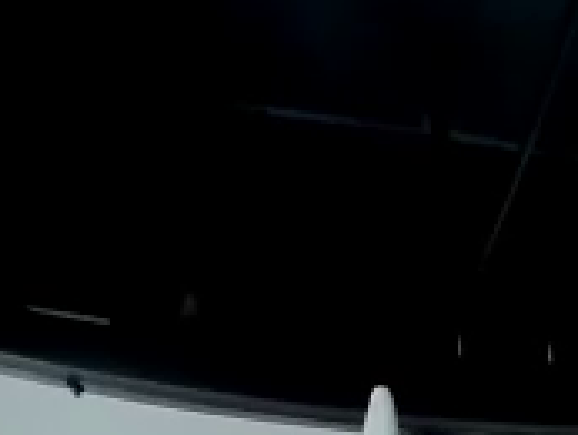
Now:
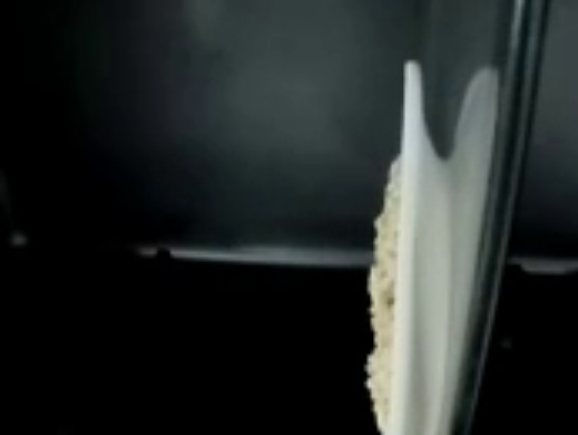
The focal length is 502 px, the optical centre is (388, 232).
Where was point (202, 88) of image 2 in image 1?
[306, 0]
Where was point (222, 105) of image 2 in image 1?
[319, 14]
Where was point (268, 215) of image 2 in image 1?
[337, 96]
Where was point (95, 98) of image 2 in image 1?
out of view
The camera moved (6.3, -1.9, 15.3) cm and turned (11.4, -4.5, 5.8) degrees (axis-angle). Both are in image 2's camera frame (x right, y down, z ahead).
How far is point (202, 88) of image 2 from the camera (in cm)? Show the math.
In image 1: (306, 0)
Lens distortion: too large to triangulate
Depth ≈ 30.0 cm
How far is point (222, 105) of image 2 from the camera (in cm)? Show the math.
In image 1: (319, 14)
Lens distortion: too large to triangulate
Depth ≈ 30.6 cm
